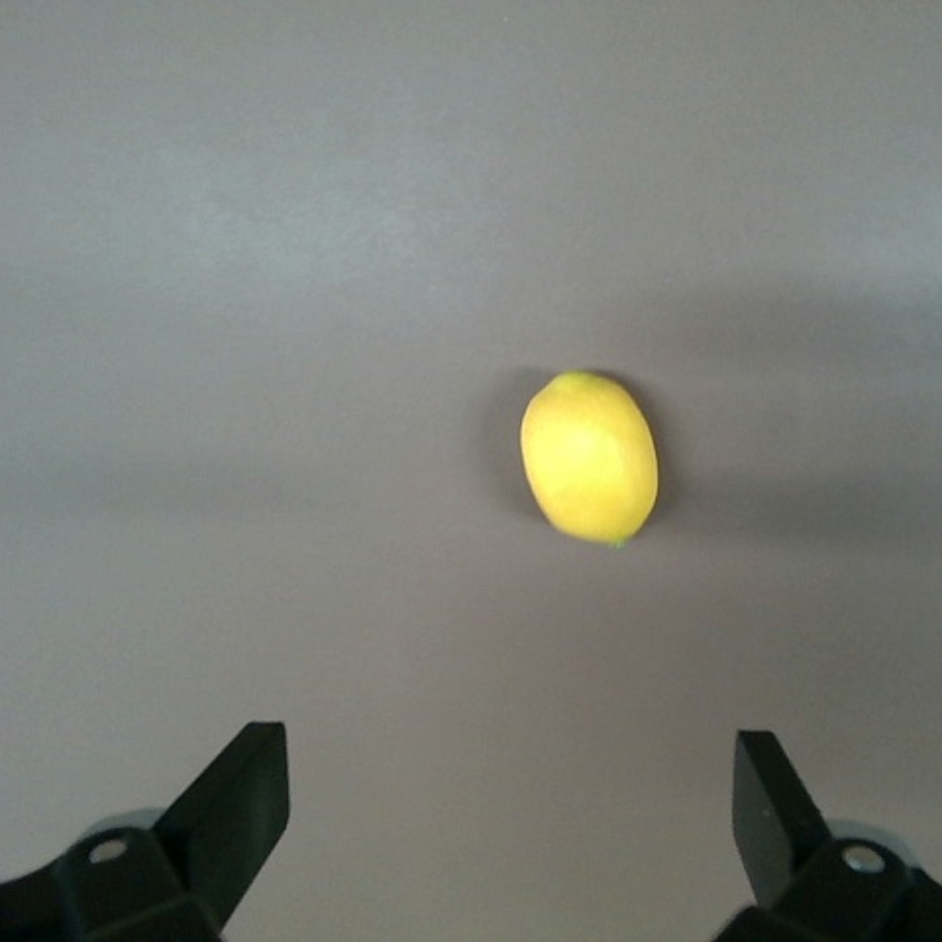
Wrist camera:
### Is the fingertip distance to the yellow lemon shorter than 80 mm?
no

